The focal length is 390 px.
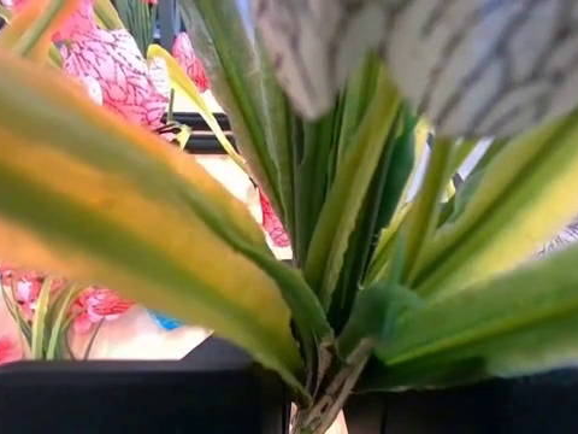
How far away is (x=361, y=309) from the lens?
0.252 ft

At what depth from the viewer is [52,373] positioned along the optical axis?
3.4cm

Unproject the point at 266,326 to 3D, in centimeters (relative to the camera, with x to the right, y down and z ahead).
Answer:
(-0.4, 1.9, 6.7)

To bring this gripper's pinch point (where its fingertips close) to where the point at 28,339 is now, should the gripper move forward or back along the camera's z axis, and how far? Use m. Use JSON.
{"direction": "forward", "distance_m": 0.219}

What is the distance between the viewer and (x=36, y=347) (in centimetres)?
32.1

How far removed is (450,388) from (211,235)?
0.043 meters

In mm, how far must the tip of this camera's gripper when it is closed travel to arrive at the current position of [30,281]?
319

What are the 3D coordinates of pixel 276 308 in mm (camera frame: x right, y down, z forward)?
(-2, 16, 71)

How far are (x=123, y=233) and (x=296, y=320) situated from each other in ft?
0.113

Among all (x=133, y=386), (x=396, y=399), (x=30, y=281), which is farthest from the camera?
(x=30, y=281)

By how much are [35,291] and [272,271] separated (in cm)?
33.5

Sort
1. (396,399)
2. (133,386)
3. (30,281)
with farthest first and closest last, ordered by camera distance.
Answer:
1. (30,281)
2. (396,399)
3. (133,386)

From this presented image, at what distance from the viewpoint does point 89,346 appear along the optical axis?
0.352 metres

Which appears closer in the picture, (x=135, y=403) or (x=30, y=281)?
(x=135, y=403)

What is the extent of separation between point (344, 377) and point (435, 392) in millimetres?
29

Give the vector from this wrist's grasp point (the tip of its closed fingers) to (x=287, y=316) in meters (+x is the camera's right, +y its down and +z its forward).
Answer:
(-0.008, 0.001, -0.038)

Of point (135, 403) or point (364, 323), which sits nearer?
point (135, 403)

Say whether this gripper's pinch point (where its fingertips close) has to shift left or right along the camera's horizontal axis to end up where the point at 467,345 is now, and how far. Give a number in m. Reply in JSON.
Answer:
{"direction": "right", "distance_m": 0.019}

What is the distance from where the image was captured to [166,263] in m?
0.065

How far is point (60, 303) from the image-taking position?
1.078ft

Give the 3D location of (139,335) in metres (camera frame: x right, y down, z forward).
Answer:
(-0.143, 0.113, 0.368)

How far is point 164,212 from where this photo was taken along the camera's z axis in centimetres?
6.5

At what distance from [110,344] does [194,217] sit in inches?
13.69

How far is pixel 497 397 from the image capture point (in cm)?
3.7

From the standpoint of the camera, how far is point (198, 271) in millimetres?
66

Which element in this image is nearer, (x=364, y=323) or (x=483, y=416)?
(x=483, y=416)
